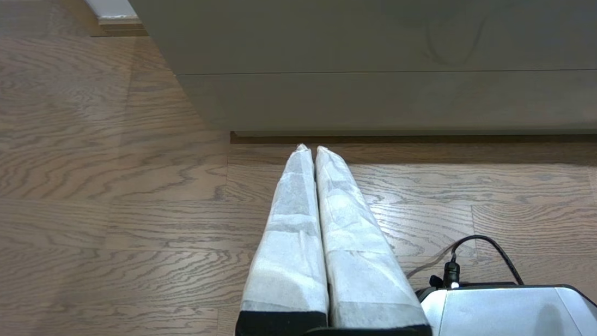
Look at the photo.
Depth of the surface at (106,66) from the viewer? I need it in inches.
about 40.2 inches
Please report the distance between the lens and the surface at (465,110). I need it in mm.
about 755 millimetres
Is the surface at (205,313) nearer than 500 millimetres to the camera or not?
no
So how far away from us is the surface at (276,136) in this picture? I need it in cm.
about 93.6 centimetres
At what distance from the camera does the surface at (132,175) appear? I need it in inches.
about 36.1 inches
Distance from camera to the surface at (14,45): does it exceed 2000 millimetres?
no
